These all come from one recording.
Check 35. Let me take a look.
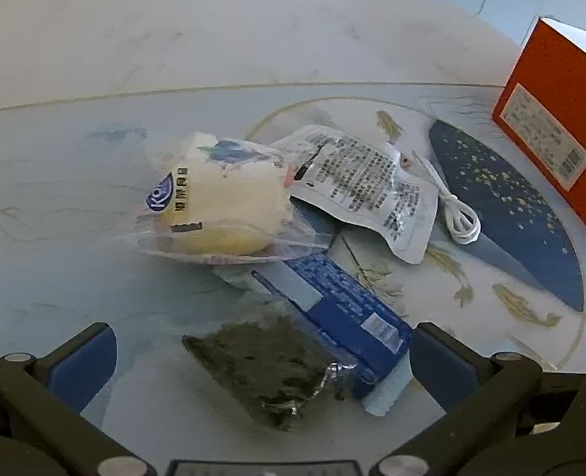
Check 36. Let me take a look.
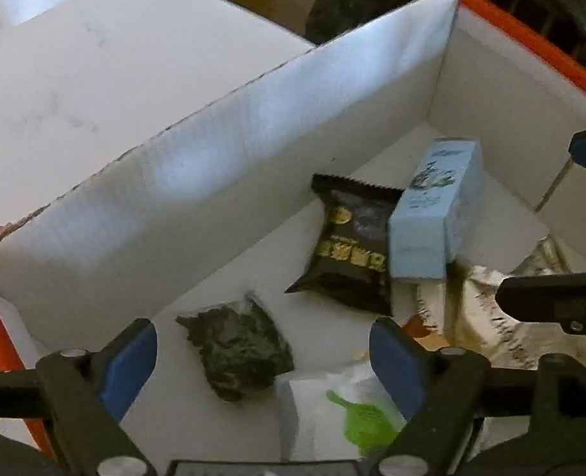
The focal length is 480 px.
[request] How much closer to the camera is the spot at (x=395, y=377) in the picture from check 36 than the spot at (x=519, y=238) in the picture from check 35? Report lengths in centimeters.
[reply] 18.8
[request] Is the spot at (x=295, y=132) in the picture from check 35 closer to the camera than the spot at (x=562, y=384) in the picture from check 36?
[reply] No.
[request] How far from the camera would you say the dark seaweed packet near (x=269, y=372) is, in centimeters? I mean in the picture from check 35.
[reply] 16.3
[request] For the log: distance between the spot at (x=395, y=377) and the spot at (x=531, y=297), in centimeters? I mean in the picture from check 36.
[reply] 6.4
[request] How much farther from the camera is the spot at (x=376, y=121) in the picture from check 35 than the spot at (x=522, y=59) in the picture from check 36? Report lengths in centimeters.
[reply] 13.1
